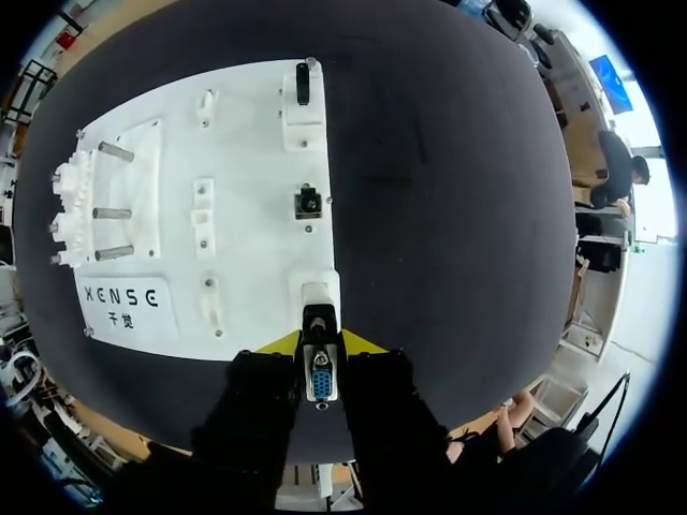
**Question:** Give the pixel coordinates of a white socket block.
**Answer:** (320,293)

**Question:** Does the gap between the lens and the point at (304,424) exceed 40 cm? Reply YES or NO.
**Answer:** NO

